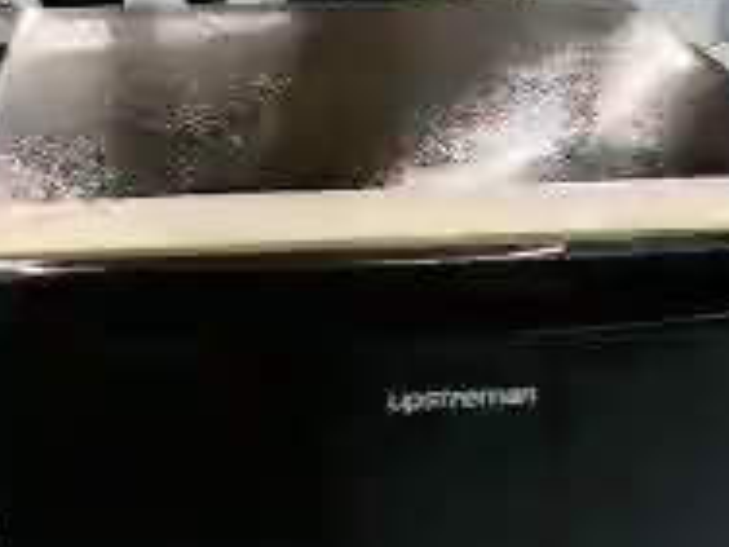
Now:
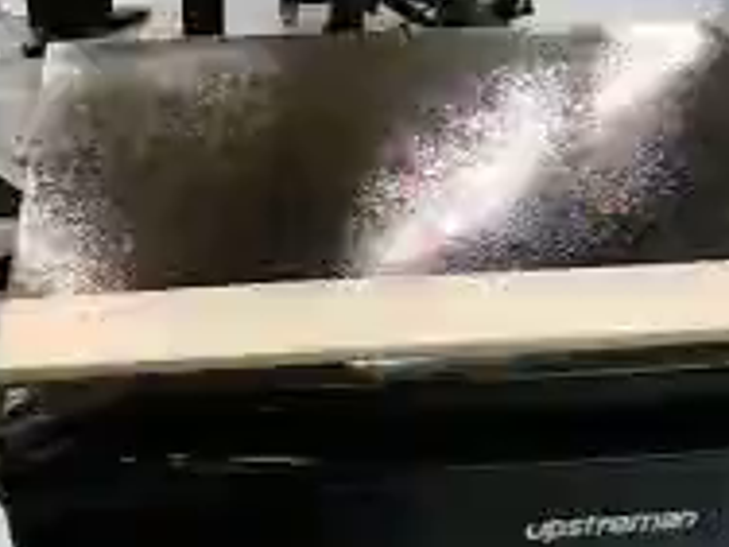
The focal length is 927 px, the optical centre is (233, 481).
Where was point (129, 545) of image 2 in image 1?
[58, 410]
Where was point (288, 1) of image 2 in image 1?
out of view
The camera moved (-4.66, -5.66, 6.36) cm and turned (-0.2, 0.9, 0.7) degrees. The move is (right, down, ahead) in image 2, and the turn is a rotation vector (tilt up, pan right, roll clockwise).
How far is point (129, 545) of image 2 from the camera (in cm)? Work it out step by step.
In image 1: (58, 410)
Lens distortion: small
With the camera's turn undone = (58, 410) rotated by (0.2, -0.9, -0.7) degrees = (42, 409)
Parallax in y = 409 − 545 = -136 px
Pixels from centre = 409 − 481 = -72 px
Depth = (focal length × move down − pixels from centre × move ahead) ÷ parallax = (927 × (-5.66) − (-72) × 6.36) ÷ (-136) = (-5246.82 − (-457.92)) ÷ (-136) = -4788.9 ÷ (-136) = 35.2 cm
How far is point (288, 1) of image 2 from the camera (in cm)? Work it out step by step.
In image 1: out of view, so can't triangulate
Depth ≈ 367.5 cm
